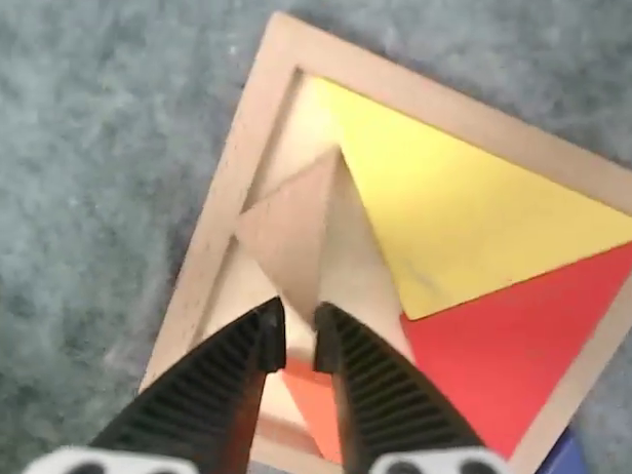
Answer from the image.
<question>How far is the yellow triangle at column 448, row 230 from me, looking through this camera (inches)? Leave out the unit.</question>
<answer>4.8</answer>
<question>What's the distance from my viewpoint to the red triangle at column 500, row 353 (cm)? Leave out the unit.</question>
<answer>13.1</answer>
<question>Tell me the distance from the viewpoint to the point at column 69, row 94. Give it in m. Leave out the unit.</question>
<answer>0.124</answer>
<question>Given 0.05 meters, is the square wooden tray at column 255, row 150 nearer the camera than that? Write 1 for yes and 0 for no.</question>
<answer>0</answer>
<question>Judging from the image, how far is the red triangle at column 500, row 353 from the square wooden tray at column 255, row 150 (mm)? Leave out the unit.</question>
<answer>87</answer>
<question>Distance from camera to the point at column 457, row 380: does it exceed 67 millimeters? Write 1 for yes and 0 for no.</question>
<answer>1</answer>
